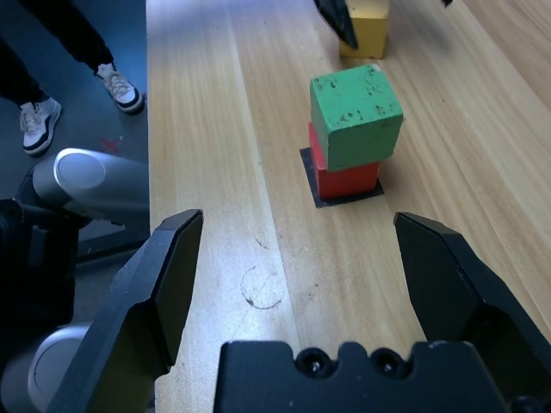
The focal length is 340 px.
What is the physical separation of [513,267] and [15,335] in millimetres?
426

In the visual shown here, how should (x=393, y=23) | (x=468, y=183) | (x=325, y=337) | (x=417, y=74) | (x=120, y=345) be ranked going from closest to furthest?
(x=120, y=345)
(x=325, y=337)
(x=468, y=183)
(x=417, y=74)
(x=393, y=23)

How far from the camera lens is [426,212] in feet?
0.742

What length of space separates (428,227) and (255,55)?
274 mm

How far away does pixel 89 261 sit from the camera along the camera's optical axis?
45.89 inches

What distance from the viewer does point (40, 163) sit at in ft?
1.426

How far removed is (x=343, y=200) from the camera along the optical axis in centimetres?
23.9

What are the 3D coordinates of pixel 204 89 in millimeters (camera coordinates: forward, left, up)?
(313, 60, 110)

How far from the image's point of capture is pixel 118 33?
6.061 ft

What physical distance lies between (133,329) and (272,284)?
0.487ft

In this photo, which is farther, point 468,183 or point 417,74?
point 417,74

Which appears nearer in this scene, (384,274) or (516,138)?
(384,274)

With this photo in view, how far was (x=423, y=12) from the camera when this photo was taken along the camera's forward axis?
0.318 metres

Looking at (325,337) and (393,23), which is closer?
(325,337)

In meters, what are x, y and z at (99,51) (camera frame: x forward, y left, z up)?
(1.477, 0.751, 0.689)

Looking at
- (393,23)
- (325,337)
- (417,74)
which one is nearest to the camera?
(325,337)

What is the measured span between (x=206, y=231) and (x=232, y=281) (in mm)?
43

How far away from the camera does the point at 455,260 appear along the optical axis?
0.295 ft

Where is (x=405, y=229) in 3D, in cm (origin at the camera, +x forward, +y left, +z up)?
(12.1, -4.9, -0.8)

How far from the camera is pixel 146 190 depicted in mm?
491

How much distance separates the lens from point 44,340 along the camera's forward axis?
0.329 meters

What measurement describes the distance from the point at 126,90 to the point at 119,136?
0.219m

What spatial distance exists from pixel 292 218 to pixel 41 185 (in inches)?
13.70
